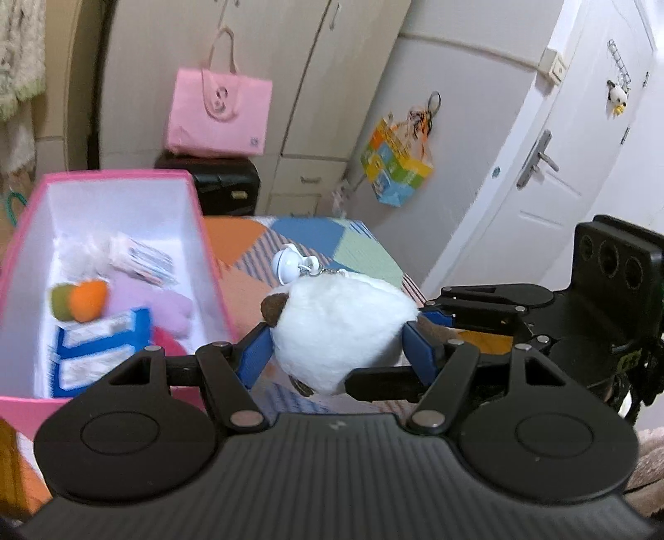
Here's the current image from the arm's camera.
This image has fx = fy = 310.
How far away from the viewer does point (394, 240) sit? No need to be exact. About 116 cm from the camera.
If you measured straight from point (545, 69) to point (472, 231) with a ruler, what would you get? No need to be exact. ~57 cm
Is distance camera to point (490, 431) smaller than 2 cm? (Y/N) N
